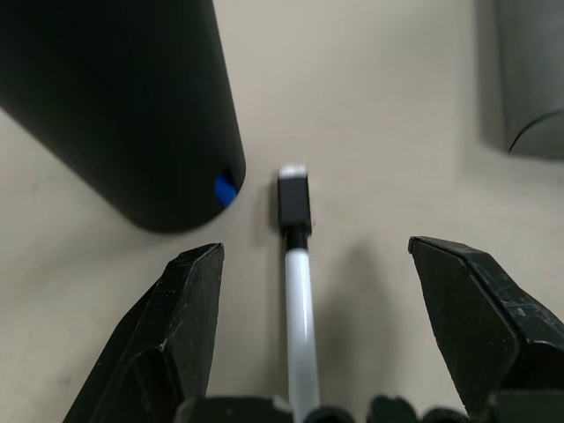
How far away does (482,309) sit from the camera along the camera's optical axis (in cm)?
6.7

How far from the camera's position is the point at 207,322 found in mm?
80

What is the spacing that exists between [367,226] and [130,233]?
0.095 m

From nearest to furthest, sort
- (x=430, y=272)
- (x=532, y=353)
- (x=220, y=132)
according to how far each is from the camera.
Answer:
(x=532, y=353) < (x=430, y=272) < (x=220, y=132)

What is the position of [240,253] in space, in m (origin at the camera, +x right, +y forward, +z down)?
(-0.016, 0.134, 0.016)

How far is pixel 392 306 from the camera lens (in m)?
0.119

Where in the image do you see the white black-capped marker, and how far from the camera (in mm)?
(298,291), 118 mm

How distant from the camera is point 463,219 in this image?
13.3 centimetres

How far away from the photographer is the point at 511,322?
0.199ft

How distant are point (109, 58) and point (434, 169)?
0.123 metres

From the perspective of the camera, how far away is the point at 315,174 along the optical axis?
149 millimetres

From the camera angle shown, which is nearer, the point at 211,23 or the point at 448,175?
the point at 211,23

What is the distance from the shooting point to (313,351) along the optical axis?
0.357 ft

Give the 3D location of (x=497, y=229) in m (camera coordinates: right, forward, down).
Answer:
(0.081, 0.130, 0.006)

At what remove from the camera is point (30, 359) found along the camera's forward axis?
12.3cm

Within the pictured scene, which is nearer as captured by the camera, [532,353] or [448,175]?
[532,353]

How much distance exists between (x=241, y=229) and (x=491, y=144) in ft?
0.368
